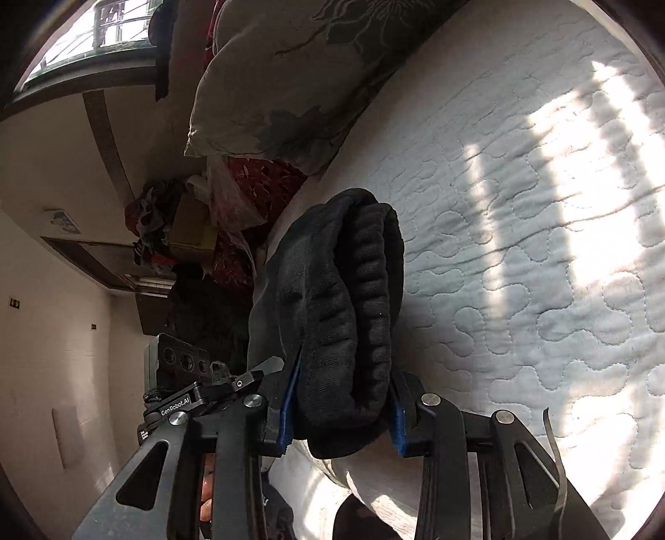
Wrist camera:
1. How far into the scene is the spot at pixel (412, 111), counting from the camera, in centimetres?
19.8 cm.
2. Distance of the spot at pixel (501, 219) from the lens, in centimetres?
12.0 cm.
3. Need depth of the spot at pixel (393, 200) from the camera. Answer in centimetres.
21.0 cm.
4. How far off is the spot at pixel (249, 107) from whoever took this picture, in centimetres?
28.1 cm.
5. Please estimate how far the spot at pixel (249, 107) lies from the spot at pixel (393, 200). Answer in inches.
10.1 in.
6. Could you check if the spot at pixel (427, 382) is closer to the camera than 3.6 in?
Nope.
